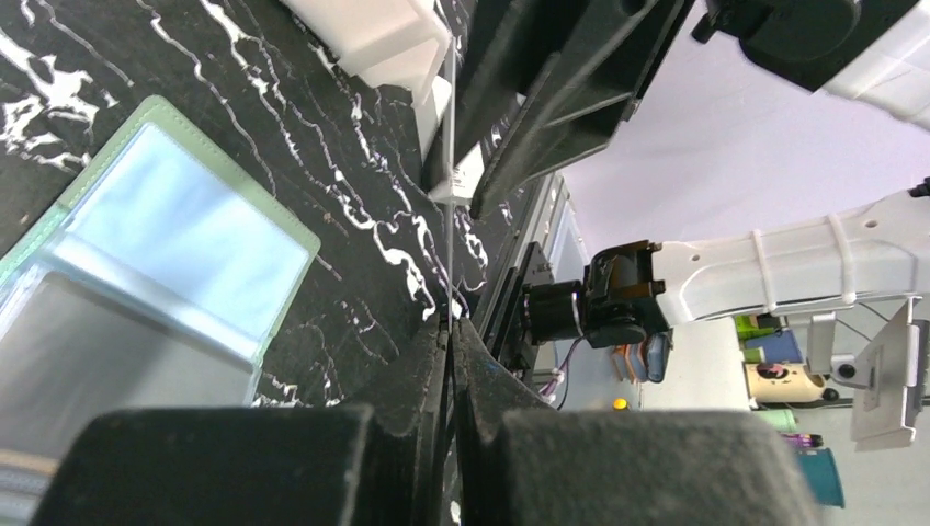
Operator: To pick up the light-blue inner sleeve, how wide is it across? No need to be exact.
Robot: 0.05 m
Operator: How long is the light-blue inner sleeve physically? No need to be exact.
Robot: 0.09 m
Operator: What's the camera depth reading for the light-blue inner sleeve? No need to be exact.
Robot: 0.19 m
